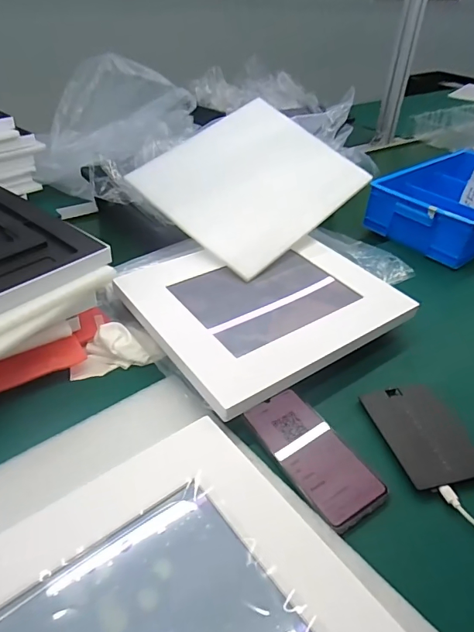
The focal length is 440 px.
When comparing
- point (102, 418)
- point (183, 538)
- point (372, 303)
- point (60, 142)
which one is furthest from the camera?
point (60, 142)

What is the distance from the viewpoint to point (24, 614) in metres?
0.30

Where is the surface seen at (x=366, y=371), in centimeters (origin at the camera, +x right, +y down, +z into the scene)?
(15.3, 6.5, 51.9)

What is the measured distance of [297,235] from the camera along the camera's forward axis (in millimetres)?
629

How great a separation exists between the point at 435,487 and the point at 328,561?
0.14 meters

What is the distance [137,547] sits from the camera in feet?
1.09

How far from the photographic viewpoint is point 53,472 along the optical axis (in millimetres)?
384

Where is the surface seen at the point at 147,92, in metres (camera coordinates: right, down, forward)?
(-0.187, -0.466, 0.917)

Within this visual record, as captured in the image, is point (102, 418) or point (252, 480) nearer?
point (252, 480)

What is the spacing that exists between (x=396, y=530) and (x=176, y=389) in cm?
24.3

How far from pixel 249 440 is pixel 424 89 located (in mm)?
2467

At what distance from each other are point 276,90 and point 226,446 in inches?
39.88

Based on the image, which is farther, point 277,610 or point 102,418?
point 102,418

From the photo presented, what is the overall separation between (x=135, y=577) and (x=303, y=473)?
0.17m

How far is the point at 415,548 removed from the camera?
1.197 feet

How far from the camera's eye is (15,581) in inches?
12.50

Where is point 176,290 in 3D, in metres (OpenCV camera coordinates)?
(-0.075, -0.032, 0.549)

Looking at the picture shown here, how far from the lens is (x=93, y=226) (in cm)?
85.7

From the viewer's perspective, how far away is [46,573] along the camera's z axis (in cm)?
32.3

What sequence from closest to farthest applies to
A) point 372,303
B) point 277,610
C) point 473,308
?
point 277,610
point 372,303
point 473,308

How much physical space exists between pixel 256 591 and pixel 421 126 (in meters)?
1.29

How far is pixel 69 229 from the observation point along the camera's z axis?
51.6cm

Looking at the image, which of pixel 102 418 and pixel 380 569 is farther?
pixel 102 418
